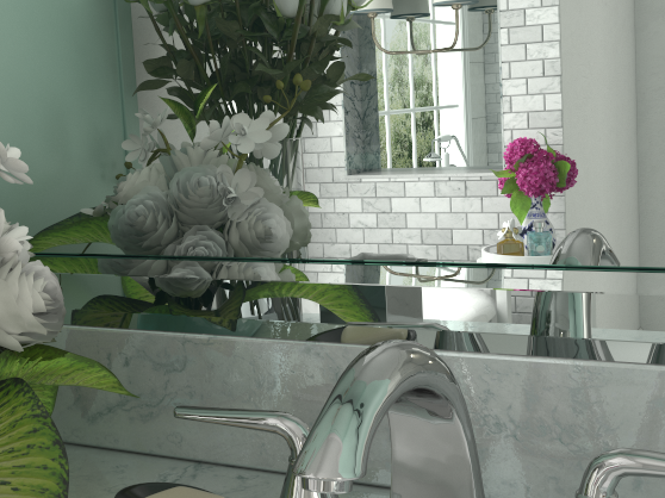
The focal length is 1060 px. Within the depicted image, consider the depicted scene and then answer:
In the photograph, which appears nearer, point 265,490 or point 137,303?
point 265,490

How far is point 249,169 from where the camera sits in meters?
1.01

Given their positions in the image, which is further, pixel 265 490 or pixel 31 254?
pixel 265 490

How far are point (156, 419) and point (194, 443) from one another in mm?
50

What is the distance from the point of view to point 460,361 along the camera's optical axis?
94 cm

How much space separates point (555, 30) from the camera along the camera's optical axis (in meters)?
0.87

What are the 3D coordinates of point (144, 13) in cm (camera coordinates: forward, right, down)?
(104, -19, -24)

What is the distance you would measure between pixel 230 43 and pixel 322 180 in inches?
6.3

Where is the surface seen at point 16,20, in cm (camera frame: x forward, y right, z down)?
(111, -34, -25)

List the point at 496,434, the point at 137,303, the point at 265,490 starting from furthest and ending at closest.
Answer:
1. the point at 137,303
2. the point at 265,490
3. the point at 496,434

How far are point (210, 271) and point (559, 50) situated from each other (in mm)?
391

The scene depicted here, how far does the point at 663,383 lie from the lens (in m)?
0.86

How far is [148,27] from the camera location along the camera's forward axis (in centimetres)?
104

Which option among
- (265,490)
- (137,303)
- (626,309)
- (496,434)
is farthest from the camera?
(137,303)

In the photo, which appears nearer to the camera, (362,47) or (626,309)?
(626,309)

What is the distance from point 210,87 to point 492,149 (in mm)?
288

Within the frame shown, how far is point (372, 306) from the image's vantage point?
0.96 metres

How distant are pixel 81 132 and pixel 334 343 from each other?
36 cm

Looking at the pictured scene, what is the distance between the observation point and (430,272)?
0.94 m

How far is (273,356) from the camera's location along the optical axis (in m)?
1.02

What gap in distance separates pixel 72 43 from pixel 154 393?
14.8 inches

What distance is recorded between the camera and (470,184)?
36.3 inches

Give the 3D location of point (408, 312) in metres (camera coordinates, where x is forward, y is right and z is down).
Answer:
(0.95, 0.07, 0.06)
